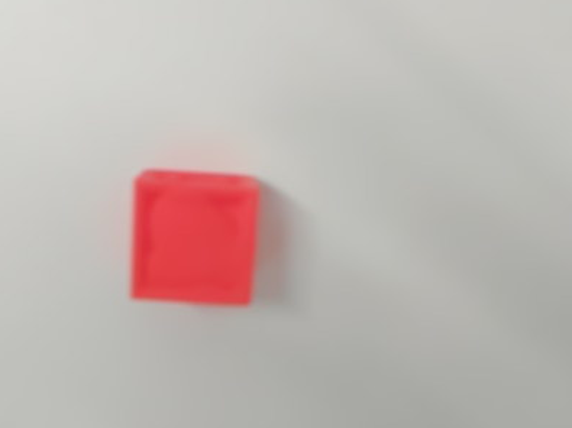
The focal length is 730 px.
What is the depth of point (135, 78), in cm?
35.3
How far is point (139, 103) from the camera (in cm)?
35.6
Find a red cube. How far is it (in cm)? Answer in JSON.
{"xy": [193, 219], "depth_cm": 31.9}
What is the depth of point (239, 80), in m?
0.354
